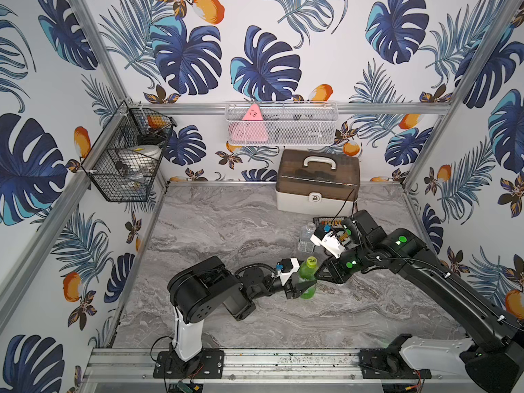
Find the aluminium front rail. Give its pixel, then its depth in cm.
(292, 364), 77.2 cm
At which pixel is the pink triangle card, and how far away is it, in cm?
(252, 128), 92.0 cm
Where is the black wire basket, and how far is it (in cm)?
(123, 164), 84.1 cm
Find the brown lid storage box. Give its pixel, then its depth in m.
(307, 182), 0.968 m
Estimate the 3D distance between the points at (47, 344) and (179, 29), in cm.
92.4
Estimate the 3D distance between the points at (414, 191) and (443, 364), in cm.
87.1
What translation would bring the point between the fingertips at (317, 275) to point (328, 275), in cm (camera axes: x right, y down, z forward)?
2.8, -0.3, -1.1
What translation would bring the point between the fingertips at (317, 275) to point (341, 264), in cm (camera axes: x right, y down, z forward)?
4.4, -4.8, -8.9
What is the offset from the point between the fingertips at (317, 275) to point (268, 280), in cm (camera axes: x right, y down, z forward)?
-13.8, 3.0, 5.0
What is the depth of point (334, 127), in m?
1.020
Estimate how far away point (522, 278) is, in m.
0.682
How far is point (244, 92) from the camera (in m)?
0.931
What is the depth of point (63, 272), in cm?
67.3
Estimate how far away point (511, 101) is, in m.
0.720
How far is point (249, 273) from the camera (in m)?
0.707
